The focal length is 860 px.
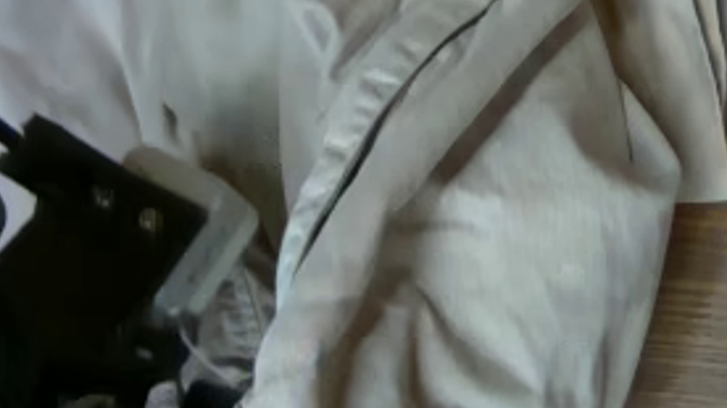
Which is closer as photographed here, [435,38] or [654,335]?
[435,38]

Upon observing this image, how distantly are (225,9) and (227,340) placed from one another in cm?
13.8

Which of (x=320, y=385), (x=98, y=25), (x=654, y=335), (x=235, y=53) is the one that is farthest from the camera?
(x=98, y=25)

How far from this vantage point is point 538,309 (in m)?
0.249

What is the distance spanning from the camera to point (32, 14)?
1.449ft

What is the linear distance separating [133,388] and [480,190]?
0.373ft

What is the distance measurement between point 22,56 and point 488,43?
0.926 ft

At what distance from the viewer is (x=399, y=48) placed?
257 millimetres

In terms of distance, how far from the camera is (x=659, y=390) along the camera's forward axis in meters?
0.304

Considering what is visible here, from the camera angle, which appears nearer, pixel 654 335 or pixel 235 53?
pixel 654 335

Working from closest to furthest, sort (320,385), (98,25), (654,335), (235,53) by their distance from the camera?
(320,385)
(654,335)
(235,53)
(98,25)

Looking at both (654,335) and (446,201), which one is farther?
(654,335)

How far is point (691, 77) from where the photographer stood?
0.893ft

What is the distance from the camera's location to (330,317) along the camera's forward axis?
24.3 cm

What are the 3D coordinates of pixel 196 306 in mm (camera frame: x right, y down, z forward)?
(-52, 32, 296)

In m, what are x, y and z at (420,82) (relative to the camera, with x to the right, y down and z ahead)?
(0.017, -0.036, 0.253)

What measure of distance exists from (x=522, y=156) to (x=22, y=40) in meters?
0.295

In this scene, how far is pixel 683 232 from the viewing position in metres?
0.287

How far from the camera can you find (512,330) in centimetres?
25.2

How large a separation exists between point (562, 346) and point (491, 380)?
0.023 meters

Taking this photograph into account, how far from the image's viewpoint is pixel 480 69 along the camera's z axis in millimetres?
246

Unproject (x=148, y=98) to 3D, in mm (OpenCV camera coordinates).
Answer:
(-94, -48, 409)

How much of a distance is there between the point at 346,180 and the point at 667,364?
14.0cm
